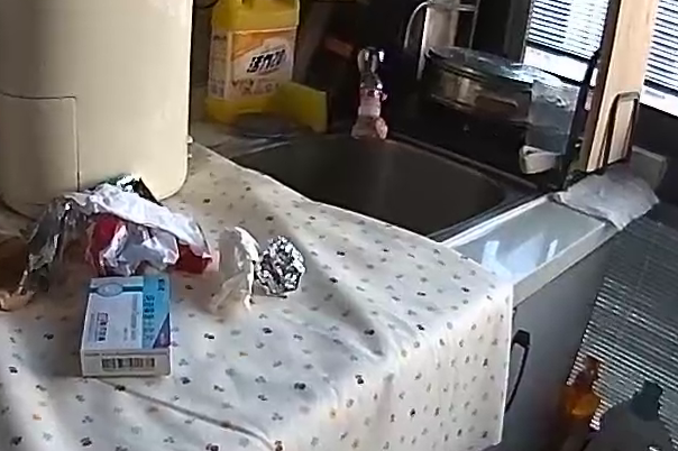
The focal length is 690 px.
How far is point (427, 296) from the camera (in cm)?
60.8
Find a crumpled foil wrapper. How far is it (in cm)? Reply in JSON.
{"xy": [113, 240], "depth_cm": 51.2}
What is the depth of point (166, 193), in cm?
72.3
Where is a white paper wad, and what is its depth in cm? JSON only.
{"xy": [237, 270], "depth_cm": 56.0}
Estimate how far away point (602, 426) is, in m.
1.141
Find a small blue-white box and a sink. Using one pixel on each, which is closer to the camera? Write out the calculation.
Small blue-white box: at (127, 327), depth ≈ 48.7 cm
Sink: at (377, 173), depth ≈ 102.2 cm
Compare the depths: 48.7 < 102.2
Answer: small blue-white box
